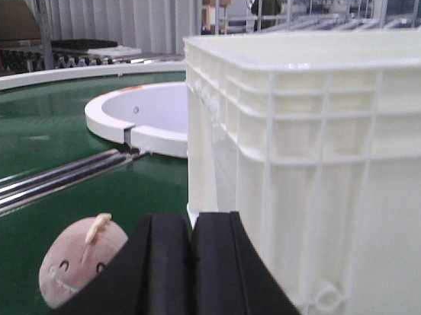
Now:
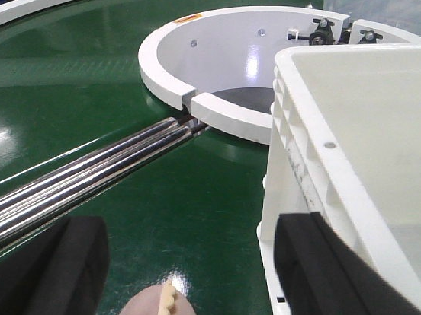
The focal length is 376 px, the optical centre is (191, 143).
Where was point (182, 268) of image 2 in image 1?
hidden
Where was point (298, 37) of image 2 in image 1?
hidden
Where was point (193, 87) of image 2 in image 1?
[133, 123]
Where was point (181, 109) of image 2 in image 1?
[122, 142]
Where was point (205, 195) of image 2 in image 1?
[143, 191]
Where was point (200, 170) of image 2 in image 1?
[138, 177]
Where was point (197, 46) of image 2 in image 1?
[139, 113]
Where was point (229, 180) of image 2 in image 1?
[165, 181]
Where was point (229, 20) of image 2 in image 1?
[167, 92]
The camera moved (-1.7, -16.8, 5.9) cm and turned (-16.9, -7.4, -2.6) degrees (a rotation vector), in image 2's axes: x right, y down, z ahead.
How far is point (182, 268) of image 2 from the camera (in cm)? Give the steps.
Same point in image 1: hidden, so can't triangulate
Depth by eye ≈ 41.3 cm
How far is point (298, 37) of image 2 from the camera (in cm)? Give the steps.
Same point in image 1: hidden, so can't triangulate
Depth by eye ≈ 102.3 cm
